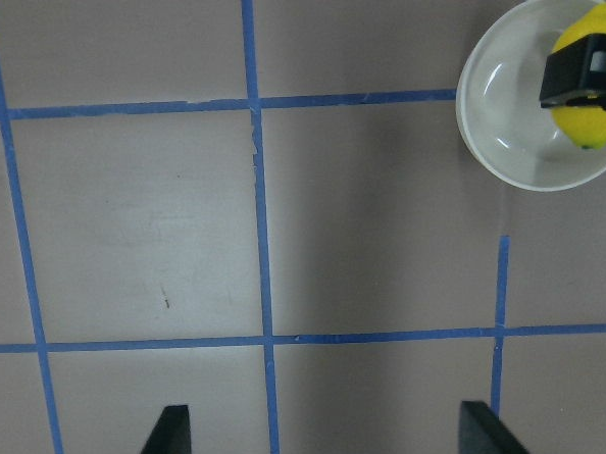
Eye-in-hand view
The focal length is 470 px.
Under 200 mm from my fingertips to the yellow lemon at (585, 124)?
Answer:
no
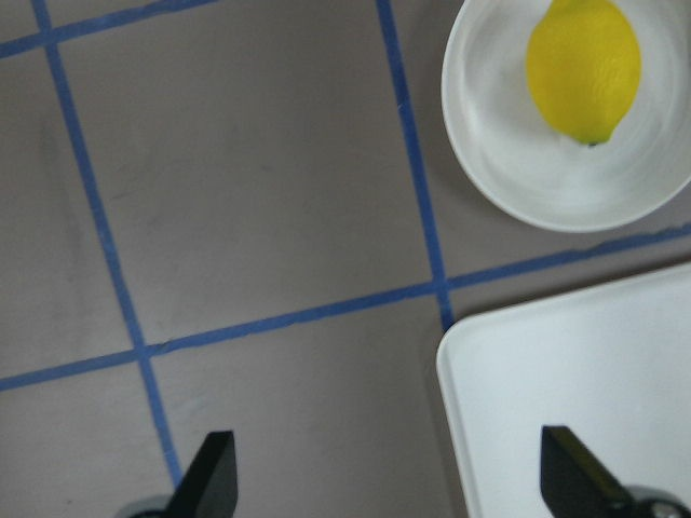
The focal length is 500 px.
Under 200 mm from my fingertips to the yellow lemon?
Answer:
no
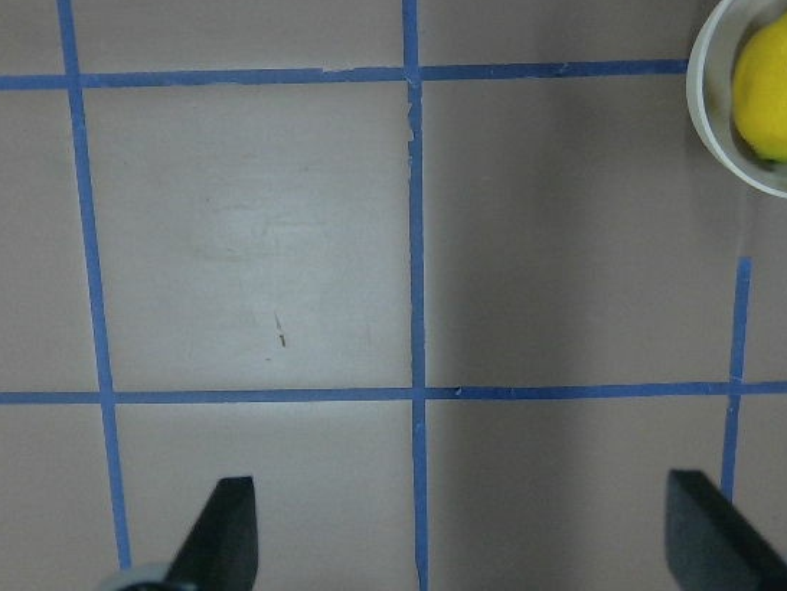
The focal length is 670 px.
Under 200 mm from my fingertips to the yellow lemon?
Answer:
no
